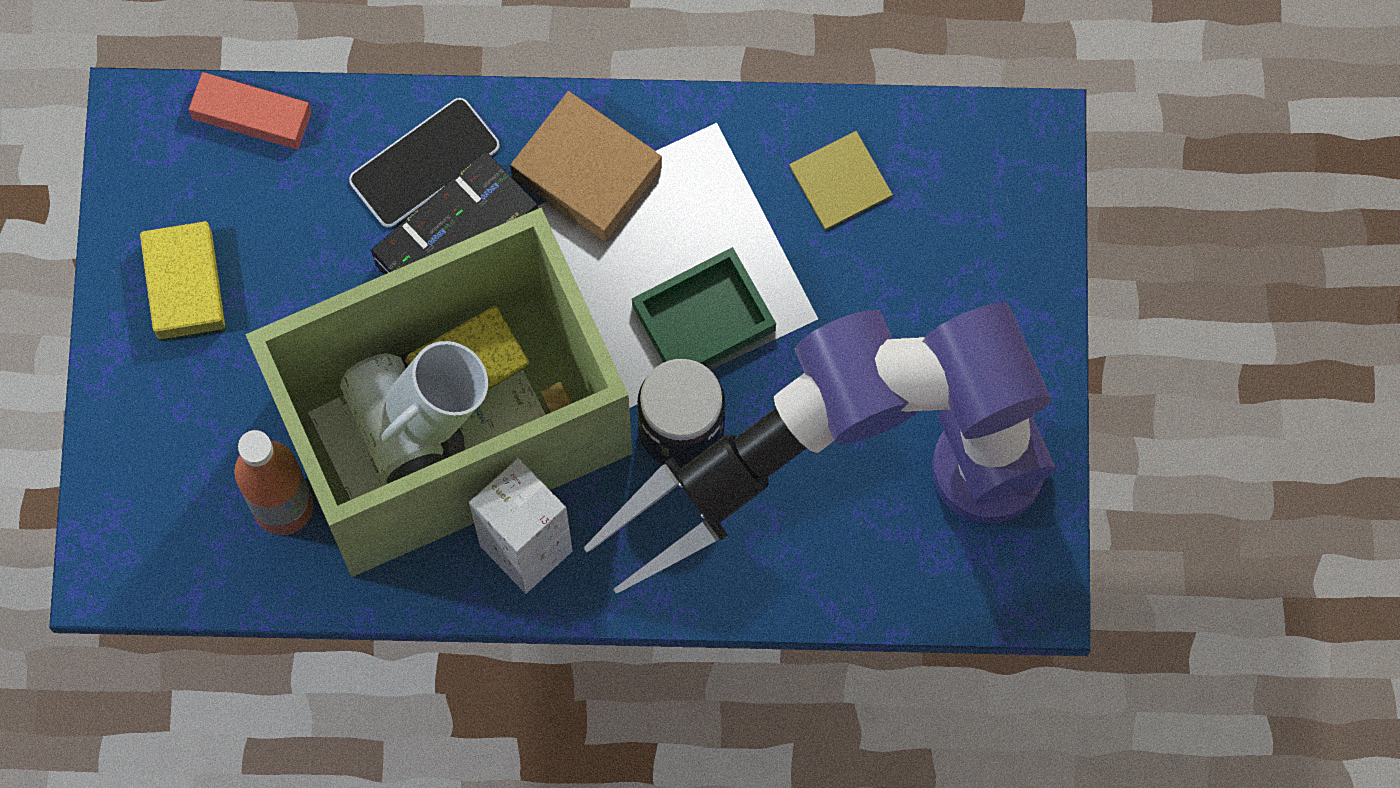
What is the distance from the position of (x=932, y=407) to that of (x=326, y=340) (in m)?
0.62

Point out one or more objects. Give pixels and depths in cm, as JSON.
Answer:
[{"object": "sponge", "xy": [182, 281], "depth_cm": 344.2}, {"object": "tray", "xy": [705, 311], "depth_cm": 347.1}]

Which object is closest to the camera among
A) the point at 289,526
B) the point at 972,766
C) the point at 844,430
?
the point at 844,430

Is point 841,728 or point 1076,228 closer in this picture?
point 1076,228

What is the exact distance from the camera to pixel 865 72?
14.866ft

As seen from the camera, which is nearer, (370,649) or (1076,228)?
(1076,228)

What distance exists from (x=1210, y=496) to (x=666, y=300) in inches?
45.41

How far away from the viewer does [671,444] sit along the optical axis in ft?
10.95

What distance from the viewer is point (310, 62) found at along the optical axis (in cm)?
453.2

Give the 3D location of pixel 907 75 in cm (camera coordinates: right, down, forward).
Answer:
(27.0, -41.4, 453.0)

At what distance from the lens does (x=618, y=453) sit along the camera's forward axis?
340.9 cm

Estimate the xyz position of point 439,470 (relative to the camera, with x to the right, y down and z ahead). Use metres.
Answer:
(-0.239, 0.070, 3.203)

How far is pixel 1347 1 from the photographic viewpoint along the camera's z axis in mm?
4560

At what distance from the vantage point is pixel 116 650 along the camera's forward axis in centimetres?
432.6

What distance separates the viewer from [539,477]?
336.2 cm

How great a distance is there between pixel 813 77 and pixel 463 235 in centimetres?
118.3

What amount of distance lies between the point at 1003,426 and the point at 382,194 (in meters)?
0.77

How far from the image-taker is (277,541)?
3411mm
